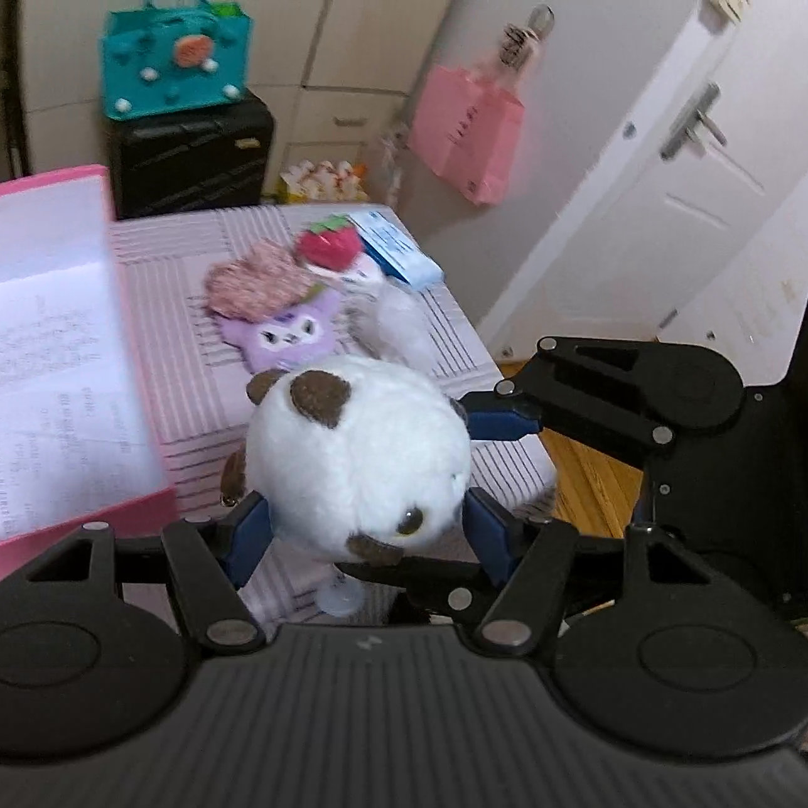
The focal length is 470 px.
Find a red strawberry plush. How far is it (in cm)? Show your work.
Position in the image: (331, 245)
Opposite edges: (301, 258), (357, 234)
Size in the image = sqrt((357 - 301)^2 + (258 - 234)^2) = 61 px
Actual size ≈ 5.7 cm
Distance from the camera = focal length * actual size / size in the image = 470 * 5.7 / 61 = 43.9 cm
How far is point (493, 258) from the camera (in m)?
1.056
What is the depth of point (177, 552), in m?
0.081
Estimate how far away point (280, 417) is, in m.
0.129
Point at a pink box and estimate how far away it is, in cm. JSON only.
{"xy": [3, 412], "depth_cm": 27.7}
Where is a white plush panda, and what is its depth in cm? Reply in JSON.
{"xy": [355, 454], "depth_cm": 12.0}
